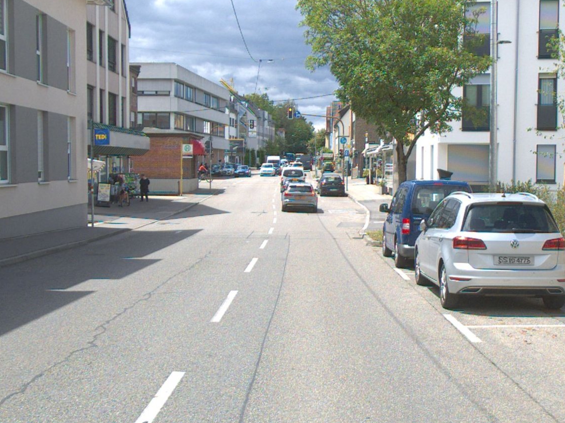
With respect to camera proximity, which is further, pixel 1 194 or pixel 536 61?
pixel 536 61

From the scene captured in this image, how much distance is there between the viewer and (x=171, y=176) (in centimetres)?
6031

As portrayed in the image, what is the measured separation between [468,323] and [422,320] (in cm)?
58

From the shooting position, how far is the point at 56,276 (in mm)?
14912

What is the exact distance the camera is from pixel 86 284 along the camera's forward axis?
1365 centimetres

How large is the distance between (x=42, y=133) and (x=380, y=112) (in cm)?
1082

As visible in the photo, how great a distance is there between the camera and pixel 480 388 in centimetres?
654

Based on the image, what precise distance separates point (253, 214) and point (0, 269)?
73.1 feet

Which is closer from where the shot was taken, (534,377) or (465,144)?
(534,377)

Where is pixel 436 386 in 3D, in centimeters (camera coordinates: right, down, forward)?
(132, 144, 686)

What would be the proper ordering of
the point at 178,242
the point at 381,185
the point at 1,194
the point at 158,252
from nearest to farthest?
the point at 158,252, the point at 1,194, the point at 178,242, the point at 381,185

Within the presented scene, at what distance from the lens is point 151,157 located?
60221 millimetres

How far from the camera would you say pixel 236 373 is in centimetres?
715

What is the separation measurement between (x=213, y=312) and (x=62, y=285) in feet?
13.1

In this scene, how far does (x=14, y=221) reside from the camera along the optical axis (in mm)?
22904

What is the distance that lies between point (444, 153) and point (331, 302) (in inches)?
995

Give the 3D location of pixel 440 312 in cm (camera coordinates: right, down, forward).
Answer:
(217, 132, 1093)

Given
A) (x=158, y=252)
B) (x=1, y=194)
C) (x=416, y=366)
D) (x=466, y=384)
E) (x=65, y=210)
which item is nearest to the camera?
(x=466, y=384)

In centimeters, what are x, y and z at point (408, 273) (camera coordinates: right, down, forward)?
(248, 117, 1569)

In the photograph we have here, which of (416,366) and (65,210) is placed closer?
(416,366)

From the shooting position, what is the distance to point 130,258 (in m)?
18.6

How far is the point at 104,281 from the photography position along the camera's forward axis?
554 inches

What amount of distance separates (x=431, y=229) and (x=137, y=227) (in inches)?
768
